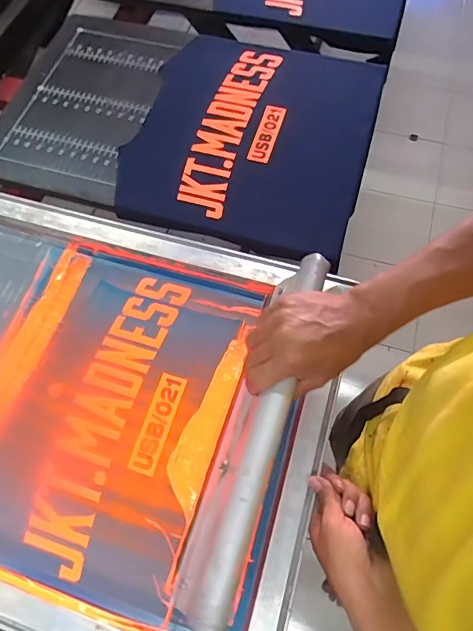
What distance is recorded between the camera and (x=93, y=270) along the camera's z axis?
2.037ft

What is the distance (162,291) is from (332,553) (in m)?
0.36

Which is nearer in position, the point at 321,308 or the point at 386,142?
the point at 321,308

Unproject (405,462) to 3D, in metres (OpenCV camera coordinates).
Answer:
(0.137, 0.120, 0.378)

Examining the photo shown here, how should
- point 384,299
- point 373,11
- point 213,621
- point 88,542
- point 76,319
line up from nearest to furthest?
1. point 213,621
2. point 384,299
3. point 88,542
4. point 76,319
5. point 373,11

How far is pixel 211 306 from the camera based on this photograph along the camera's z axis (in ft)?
1.96

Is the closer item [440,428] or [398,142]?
[440,428]

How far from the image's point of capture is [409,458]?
0.37 m

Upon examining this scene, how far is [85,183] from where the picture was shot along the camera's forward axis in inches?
27.00

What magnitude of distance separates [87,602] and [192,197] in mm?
517

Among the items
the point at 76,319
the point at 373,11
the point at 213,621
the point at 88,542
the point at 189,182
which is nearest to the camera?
the point at 213,621

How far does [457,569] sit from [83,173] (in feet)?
2.20

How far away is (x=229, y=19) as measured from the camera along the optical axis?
0.88 m

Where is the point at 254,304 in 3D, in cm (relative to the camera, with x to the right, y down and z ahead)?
(2.2, -1.5, 59.5)

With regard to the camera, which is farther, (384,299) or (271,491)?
(271,491)

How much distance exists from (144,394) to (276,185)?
38.0 centimetres

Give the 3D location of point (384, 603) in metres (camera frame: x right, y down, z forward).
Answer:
(0.126, 0.247, 0.397)

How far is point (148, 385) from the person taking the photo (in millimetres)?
552

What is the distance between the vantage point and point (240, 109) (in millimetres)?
744

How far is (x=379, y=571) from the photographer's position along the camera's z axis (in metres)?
0.41

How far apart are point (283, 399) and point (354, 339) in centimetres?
8.3

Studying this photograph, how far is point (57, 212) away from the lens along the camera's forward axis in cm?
62.8

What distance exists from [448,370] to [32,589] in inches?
17.66
